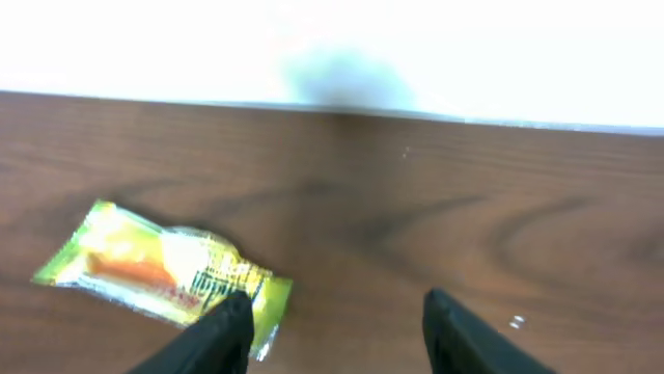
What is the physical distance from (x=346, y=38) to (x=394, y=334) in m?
0.18

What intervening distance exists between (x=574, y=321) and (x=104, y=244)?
11.73 inches

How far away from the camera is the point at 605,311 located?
0.22 metres

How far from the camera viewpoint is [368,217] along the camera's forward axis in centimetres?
23.5

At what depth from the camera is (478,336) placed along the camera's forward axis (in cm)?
6.5

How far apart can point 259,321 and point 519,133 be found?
242 millimetres

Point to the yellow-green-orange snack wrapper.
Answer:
(157, 269)

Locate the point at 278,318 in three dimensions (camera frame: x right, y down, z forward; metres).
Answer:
(-0.032, 0.075, 0.192)

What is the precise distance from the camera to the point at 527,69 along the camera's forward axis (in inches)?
8.59

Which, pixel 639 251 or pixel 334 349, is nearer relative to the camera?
pixel 334 349

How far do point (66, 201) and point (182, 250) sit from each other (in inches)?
3.69

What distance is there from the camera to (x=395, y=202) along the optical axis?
241mm

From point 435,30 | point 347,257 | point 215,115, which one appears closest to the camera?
point 435,30

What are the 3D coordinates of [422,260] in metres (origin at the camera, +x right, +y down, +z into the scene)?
(0.059, 0.049, 0.225)

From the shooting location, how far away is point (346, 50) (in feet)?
0.69

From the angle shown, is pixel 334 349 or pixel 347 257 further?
pixel 347 257

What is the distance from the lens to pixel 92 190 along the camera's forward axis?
22.7 centimetres

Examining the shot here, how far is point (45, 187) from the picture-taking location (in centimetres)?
22.5
